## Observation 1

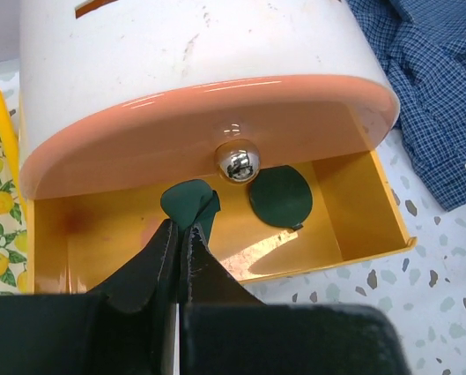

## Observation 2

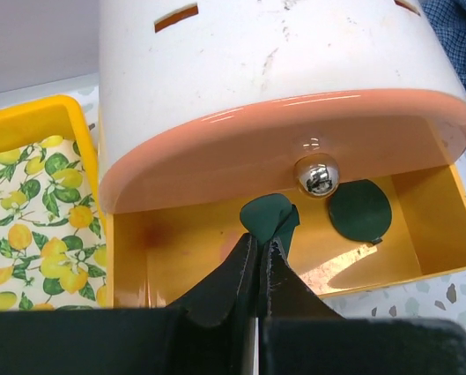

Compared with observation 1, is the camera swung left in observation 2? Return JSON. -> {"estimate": "yes"}
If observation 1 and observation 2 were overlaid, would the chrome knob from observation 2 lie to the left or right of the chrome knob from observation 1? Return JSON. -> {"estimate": "right"}
